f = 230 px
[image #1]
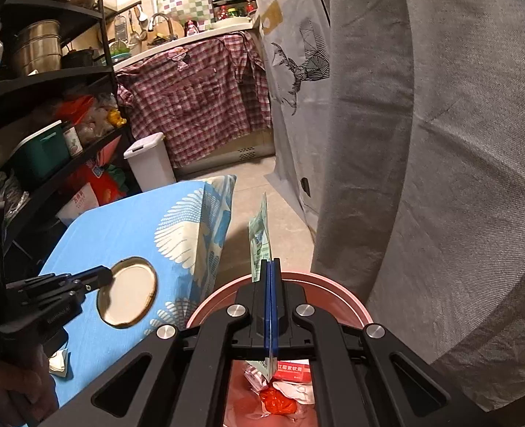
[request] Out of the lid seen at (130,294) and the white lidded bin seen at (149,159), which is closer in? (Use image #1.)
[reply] lid
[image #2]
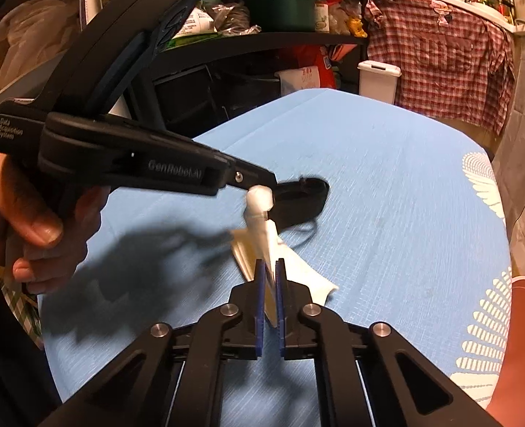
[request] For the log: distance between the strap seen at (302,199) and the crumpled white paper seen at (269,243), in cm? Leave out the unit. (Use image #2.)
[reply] 4.3
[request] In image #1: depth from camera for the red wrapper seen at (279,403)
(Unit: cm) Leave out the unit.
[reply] 31.4
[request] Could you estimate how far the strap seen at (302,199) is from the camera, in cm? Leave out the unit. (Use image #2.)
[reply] 15.9
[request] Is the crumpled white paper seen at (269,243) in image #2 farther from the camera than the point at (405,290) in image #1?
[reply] no
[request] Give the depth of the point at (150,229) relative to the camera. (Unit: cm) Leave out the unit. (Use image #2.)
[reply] 20.9
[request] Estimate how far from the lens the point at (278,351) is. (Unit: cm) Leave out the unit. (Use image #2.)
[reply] 12.5
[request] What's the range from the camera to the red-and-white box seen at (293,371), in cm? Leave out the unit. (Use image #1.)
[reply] 32.8
